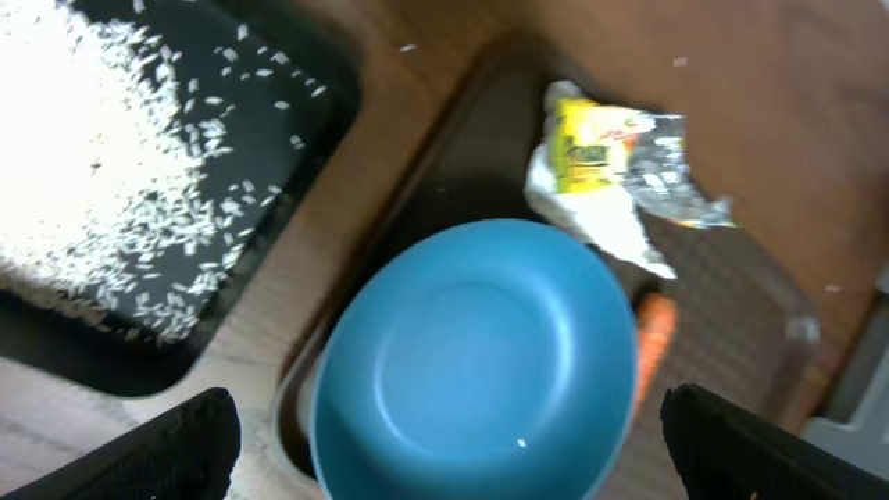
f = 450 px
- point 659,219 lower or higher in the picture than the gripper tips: Higher.
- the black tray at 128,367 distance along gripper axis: 9.9 cm.
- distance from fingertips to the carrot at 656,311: 27.3 cm.
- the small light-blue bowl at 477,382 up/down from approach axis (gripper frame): 13.7 cm down.
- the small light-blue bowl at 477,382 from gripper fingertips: 21.0 cm.
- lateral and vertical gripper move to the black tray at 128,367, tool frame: 15.5 cm to the left and 7.4 cm down.
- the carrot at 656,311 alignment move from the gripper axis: 15.0 cm to the right and 10.9 cm down.
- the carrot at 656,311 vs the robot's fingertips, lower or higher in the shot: Higher.
